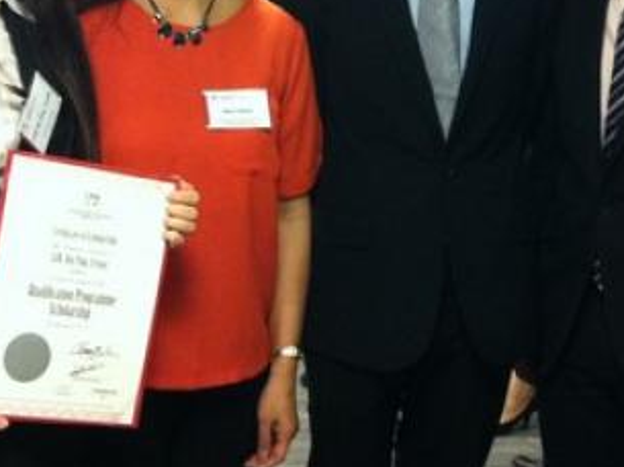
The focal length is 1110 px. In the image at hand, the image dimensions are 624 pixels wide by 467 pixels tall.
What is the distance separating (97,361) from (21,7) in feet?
1.56

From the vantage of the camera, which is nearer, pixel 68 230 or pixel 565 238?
pixel 68 230

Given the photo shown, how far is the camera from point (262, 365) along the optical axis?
171cm

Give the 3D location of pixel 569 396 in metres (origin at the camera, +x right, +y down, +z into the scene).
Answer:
(0.45, 0.28, 1.94)

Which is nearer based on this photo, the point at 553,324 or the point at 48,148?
the point at 48,148

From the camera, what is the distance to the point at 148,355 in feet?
4.81

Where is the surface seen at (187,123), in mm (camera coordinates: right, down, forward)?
(-175, -154, 1543)

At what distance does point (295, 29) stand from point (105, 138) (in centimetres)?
36

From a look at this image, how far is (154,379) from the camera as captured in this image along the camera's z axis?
160 centimetres

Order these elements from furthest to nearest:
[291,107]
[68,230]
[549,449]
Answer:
[549,449], [291,107], [68,230]

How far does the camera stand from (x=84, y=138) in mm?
1442

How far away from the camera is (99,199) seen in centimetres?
138

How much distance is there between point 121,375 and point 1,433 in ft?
0.55

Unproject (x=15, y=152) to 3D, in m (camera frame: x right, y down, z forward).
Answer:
(-0.36, -0.10, 1.34)

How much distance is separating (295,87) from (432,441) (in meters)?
0.68

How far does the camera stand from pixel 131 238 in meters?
1.41

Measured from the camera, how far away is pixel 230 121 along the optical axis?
61.4 inches

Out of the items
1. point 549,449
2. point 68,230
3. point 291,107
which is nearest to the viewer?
point 68,230

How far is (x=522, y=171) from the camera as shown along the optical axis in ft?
6.04

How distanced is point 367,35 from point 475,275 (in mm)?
424

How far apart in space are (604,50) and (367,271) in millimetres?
540

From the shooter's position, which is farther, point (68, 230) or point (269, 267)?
point (269, 267)

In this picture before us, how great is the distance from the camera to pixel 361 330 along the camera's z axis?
1.81m
